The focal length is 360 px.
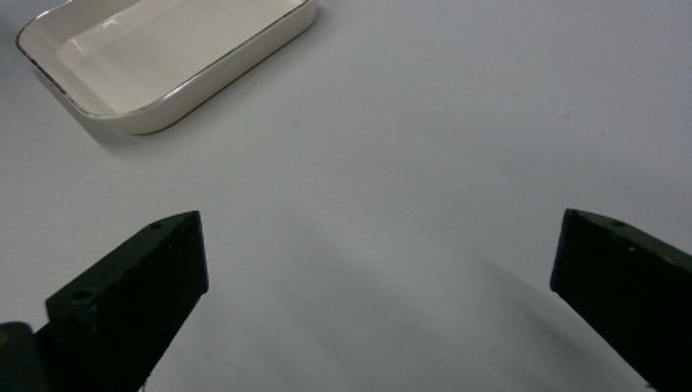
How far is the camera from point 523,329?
10.4 cm

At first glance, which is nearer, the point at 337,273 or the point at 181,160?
the point at 337,273

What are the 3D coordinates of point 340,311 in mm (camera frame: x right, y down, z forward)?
(-2, 37, 114)

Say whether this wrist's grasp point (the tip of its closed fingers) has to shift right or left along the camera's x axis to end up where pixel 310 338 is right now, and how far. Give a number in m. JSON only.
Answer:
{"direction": "left", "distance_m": 0.020}

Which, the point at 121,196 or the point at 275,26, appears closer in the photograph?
the point at 121,196

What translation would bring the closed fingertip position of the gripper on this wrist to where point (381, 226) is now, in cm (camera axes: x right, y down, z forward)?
(0.4, 0.5, 1.7)

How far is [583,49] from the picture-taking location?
0.559ft

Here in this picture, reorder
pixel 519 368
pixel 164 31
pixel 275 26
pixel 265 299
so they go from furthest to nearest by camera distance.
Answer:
pixel 164 31 → pixel 275 26 → pixel 265 299 → pixel 519 368

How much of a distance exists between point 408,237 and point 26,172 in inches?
7.26

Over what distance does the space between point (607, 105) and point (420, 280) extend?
11.4 cm

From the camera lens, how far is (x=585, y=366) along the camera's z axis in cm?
9.7

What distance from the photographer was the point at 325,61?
19.1cm

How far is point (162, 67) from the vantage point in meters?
0.20

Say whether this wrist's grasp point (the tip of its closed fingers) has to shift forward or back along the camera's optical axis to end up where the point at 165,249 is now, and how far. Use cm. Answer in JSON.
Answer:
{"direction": "back", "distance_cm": 4.0}

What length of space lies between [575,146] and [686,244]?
0.05 metres

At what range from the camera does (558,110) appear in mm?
151

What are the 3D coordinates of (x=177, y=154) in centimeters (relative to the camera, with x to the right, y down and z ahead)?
(-7.8, -1.9, 16.5)

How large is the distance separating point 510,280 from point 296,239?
0.07 metres

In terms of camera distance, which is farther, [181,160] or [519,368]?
[181,160]

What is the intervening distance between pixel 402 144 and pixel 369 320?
0.244 ft

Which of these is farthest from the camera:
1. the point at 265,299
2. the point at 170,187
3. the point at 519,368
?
the point at 170,187

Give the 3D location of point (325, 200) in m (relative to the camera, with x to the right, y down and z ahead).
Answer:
(-0.008, 0.002, 0.139)

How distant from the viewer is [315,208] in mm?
138

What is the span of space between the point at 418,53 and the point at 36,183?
0.20 m

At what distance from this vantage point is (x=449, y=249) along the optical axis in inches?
4.77

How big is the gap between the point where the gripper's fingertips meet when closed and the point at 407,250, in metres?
0.02

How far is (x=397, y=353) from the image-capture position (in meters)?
0.10
